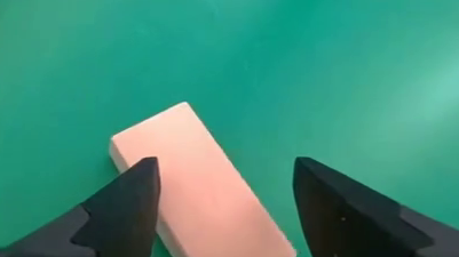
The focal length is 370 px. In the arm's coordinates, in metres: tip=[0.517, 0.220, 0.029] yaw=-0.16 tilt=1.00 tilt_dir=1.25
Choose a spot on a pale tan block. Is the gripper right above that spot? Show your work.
Pale tan block: at (204, 208)
Where the gripper would land: (214, 183)
Error right in the picture ≈ -0.004 m
Error up in the picture ≈ -0.008 m
Picture right, in the arm's axes = (cos(yaw), sin(yaw)) = (cos(-0.16), sin(-0.16)) = (0.987, -0.159)
Picture up, in the arm's axes = (-sin(yaw), cos(yaw)) = (0.159, 0.987)
Move = error right × picture right + error up × picture up = -0.004 × (0.987, -0.159) + (-0.008) × (0.159, 0.987) = (-0.005, -0.007) m
Goal = tip + move = (0.517, 0.220) + (-0.005, -0.007) = (0.512, 0.213) m
Distance to move = √((-0.005)² + (-0.007)²) = 0.009 m
Lined up (within 0.02 m)? 0.009 < 0.02, so yes
